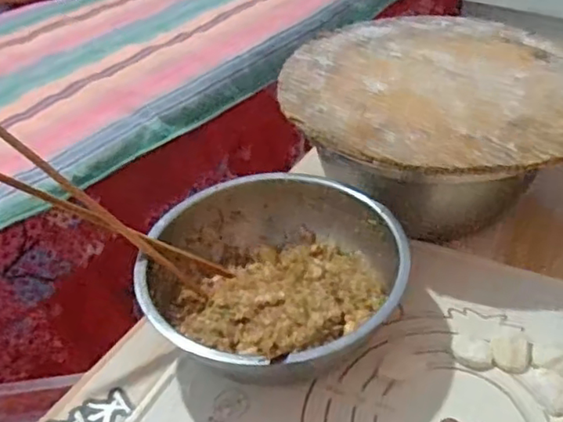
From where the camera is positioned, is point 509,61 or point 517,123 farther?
point 509,61

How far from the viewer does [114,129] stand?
0.97 metres

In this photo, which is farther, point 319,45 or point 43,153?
point 43,153

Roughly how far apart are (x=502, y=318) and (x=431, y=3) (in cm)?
139.9

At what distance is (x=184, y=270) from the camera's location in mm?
591

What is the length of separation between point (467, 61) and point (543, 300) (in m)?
0.28

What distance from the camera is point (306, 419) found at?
0.49m

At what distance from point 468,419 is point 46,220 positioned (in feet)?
2.07

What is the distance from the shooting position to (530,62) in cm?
68.0

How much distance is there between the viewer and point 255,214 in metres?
0.64

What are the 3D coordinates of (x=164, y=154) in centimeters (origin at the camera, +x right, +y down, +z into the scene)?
(-18.5, -9.0, 98.4)

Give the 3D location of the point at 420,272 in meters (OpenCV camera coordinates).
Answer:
(0.138, 0.061, 0.601)

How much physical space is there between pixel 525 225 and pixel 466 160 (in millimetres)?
160

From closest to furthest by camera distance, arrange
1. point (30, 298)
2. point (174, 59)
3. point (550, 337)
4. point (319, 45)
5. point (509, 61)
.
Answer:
point (550, 337), point (509, 61), point (319, 45), point (30, 298), point (174, 59)

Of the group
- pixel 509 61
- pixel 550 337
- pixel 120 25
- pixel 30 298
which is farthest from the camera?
pixel 120 25

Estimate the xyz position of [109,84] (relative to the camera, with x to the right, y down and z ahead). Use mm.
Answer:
(-287, -211, 1037)

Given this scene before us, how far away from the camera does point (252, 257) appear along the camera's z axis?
625mm

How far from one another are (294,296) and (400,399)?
12.6 cm

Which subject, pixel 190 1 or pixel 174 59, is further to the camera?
pixel 190 1

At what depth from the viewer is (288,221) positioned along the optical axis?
0.65 meters

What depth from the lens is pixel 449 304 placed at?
58.0cm

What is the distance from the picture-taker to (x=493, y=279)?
23.20 inches

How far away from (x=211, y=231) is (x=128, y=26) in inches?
32.64
